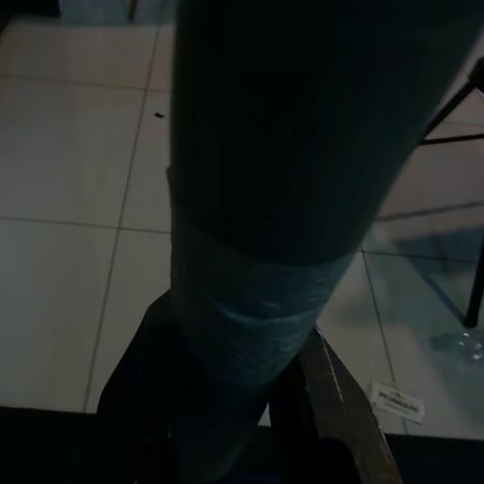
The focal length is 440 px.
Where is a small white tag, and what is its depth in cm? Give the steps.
Pixel: (385, 398)
Edge pixels: (370, 392), (423, 412)
Size in the image = sqrt((423 - 370)**2 + (412 - 392)**2) = 57 px
Physical size ~ 9.7 cm
Depth = focal length * physical size / size in the image = 440 * 9.7 / 57 = 74.9 cm
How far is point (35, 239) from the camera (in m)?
0.88
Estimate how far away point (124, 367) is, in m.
0.07
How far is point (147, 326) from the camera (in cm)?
8.0
